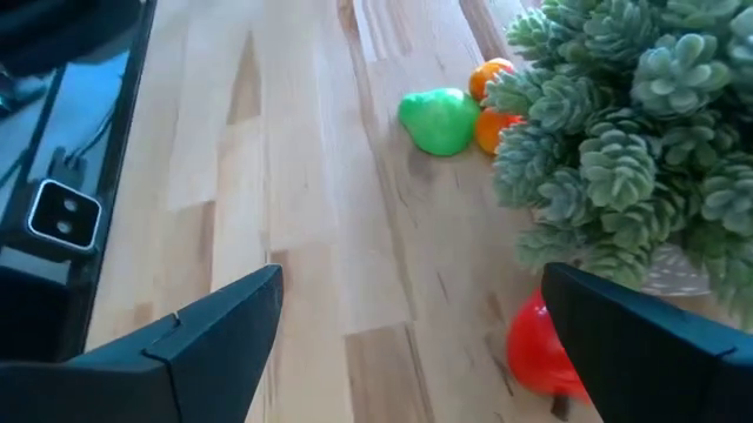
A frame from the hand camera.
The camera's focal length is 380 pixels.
Input: If the wrist turned the camera away from the red fruit near (539,363), would it be turning right or left?
Output: left
Input: Sweeping your eyes across from the right edge, would the red fruit near (539,363) be seen before or after the midpoint?
Output: before
